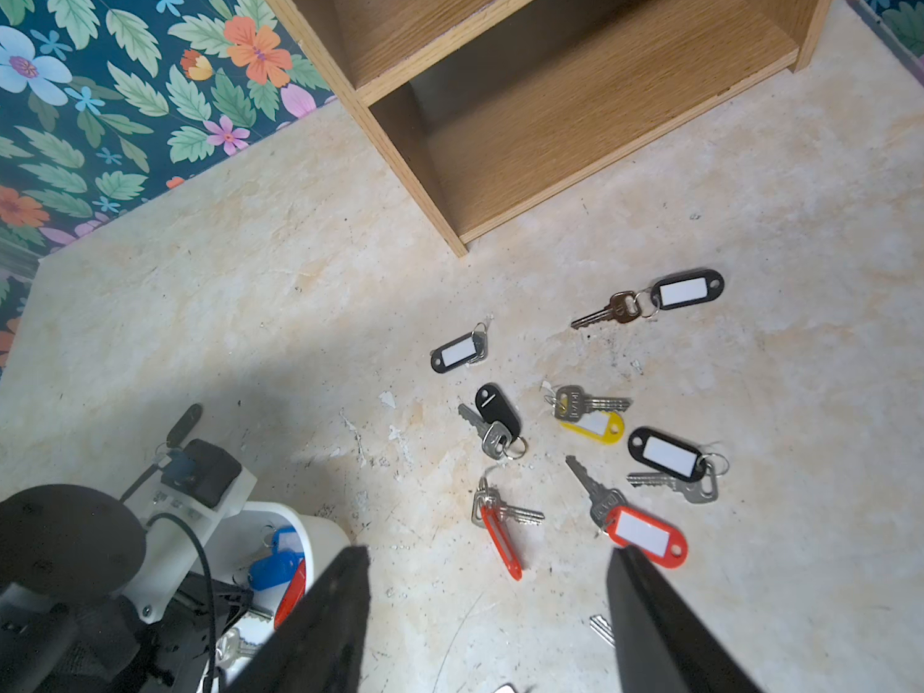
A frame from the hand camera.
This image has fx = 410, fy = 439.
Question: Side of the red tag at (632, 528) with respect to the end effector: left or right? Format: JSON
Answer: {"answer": "right"}

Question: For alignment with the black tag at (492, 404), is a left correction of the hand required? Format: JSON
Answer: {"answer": false}

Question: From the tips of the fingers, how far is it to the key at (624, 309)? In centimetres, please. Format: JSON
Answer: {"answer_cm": 25.7}

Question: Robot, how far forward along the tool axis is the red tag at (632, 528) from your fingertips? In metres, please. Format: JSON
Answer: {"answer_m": 0.123}

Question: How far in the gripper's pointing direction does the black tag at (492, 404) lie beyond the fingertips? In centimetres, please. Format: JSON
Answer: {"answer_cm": 20.6}

